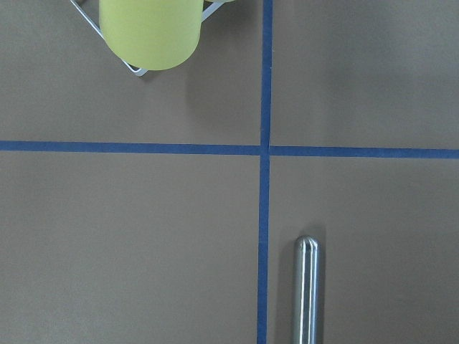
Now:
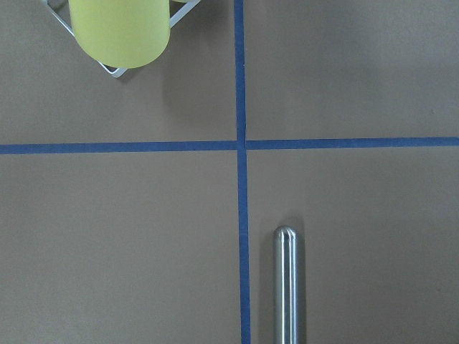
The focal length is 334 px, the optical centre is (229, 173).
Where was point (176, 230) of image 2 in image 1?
[194, 235]
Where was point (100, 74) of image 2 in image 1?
[123, 72]
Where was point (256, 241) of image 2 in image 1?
[276, 249]
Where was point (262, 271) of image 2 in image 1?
[281, 281]
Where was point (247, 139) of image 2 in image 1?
[270, 144]
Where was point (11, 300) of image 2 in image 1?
[26, 299]
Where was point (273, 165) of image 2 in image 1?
[297, 172]
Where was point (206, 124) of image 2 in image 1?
[229, 127]
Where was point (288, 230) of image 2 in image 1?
[310, 240]
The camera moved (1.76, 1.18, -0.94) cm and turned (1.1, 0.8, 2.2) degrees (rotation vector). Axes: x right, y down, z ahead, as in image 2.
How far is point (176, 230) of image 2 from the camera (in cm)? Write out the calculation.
Same point in image 1: (194, 235)
Lens distortion: small
With the camera's turn undone = (194, 235) rotated by (-1.1, -0.8, -2.2) degrees = (192, 243)
Parallax in x = 192 − 176 = 16 px
Pixels from centre = 192 − 229 = -37 px
Depth = (focal length × move right − pixels from centre × move ahead) ÷ parallax = (334 × 1.76 − (-37) × (-0.94)) ÷ 16 = (587.84 − 34.78) ÷ 16 = 553.06 ÷ 16 = 34.6 cm
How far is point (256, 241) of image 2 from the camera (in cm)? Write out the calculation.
Same point in image 1: (276, 249)
Lens distortion: small
With the camera's turn undone = (276, 249) rotated by (-1.1, -0.8, -2.2) degrees = (274, 254)
Parallax in x = 274 − 256 = 18 px
Pixels from centre = 274 − 229 = 45 px
Depth = (focal length × move right − pixels from centre × move ahead) ÷ parallax = (334 × 1.76 − 45 × (-0.94)) ÷ 18 = (587.84 − (-42.3)) ÷ 18 = 630.14 ÷ 18 = 35.0 cm
